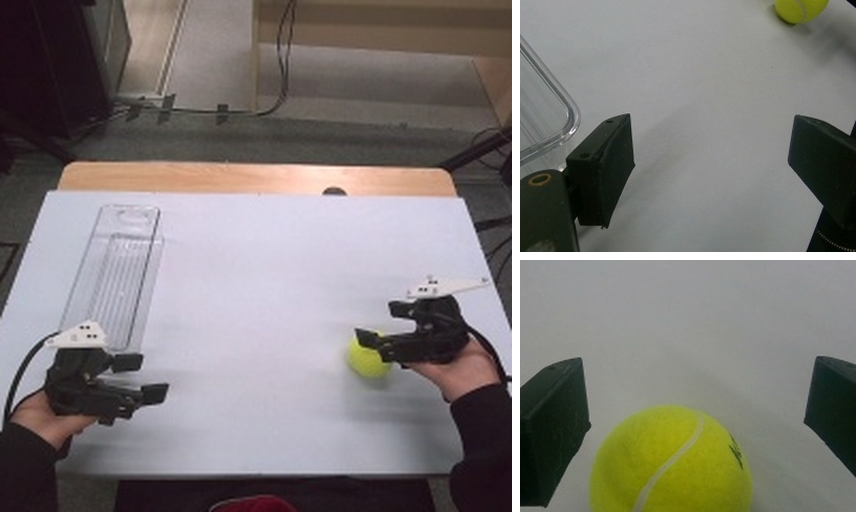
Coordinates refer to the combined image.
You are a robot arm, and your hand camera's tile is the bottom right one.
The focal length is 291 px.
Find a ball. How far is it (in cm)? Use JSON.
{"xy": [672, 476], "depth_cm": 9.5}
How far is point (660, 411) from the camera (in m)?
0.115
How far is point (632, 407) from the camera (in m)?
0.177
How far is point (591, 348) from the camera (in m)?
0.204
